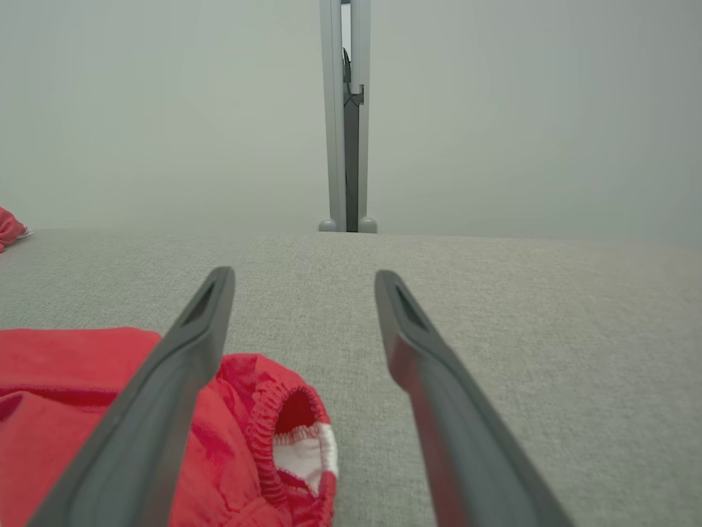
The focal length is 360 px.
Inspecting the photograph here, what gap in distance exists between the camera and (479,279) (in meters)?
0.33

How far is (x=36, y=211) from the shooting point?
2.572 ft

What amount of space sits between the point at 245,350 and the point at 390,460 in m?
0.12

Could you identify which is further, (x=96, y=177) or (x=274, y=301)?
(x=96, y=177)

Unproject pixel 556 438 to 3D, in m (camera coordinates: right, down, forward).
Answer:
(0.106, 0.090, 0.196)

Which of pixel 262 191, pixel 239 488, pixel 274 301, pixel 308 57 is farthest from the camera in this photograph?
pixel 262 191

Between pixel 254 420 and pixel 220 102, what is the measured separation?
659mm

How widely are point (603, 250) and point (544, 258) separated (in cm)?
6.9

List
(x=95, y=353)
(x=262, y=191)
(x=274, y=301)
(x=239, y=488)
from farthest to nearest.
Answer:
(x=262, y=191) → (x=274, y=301) → (x=95, y=353) → (x=239, y=488)

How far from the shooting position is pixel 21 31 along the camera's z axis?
0.60m

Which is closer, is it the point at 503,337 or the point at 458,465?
the point at 458,465

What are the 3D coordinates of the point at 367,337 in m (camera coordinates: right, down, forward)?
(0.011, 0.052, 0.256)

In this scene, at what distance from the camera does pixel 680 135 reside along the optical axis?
2.076 feet

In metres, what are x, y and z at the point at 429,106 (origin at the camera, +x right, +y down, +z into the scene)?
(0.138, -0.278, 0.649)

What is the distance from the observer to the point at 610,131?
64.1cm

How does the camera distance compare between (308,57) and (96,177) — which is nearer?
(308,57)

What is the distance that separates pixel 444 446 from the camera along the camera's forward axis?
0.07 m

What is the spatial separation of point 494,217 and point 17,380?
0.74m

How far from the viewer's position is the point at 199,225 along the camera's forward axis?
0.78 meters

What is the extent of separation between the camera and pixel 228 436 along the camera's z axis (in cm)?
14.5

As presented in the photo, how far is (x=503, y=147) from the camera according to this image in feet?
2.20

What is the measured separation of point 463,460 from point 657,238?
86.4cm

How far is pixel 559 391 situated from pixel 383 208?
1.847 ft
